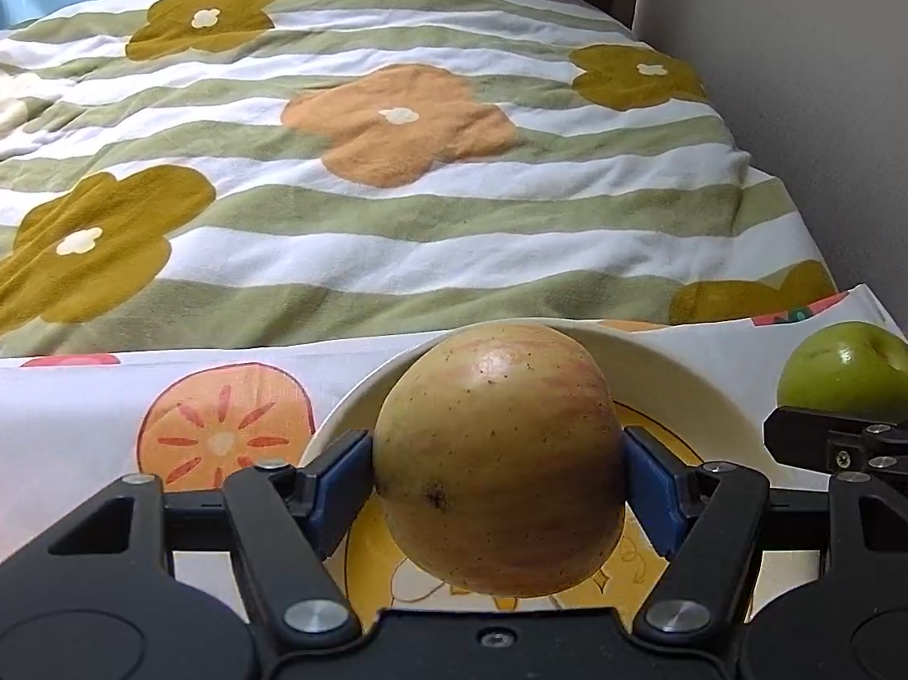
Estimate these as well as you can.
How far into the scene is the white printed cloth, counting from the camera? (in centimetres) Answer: 22
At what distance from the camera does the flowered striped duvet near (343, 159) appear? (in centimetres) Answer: 67
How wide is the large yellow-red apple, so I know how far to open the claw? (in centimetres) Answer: 5
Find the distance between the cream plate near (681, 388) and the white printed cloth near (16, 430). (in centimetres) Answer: 31
